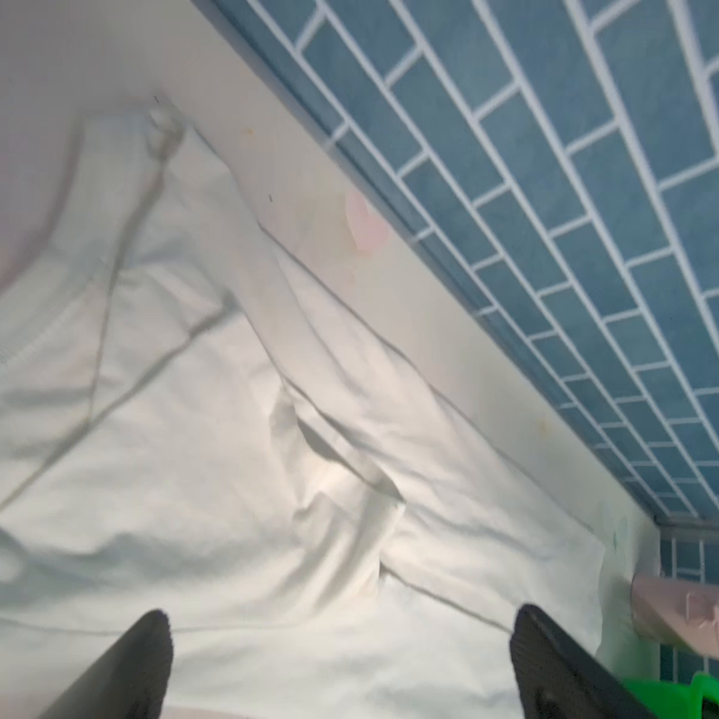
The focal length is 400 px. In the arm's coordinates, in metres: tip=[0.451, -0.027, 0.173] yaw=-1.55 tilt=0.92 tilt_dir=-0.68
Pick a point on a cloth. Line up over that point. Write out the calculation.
Cloth: pixel (160, 435)
Spot straight below the gripper: (139, 542)
Gap right in the image ~ 0.006 m
Gap up in the image ~ 0.053 m
Image right, in the arm's axes = (cos(yaw), sin(yaw)) = (cos(-1.55), sin(-1.55)) = (0.021, -1.000)
Image up, in the arm's axes = (-sin(yaw), cos(yaw)) = (1.000, 0.021)
Move = gap right * image right + gap up * image up = 0.006 * (0.021, -1.000) + 0.053 * (1.000, 0.021) = (0.053, -0.005) m
New position = tip + move = (0.451, -0.027) + (0.053, -0.005) = (0.504, -0.032) m
Length of the move = sqrt(0.053**2 + (-0.005)**2) = 0.053 m
Lined up before the move (within 0.02 m)? 0.053 >= 0.02, so no
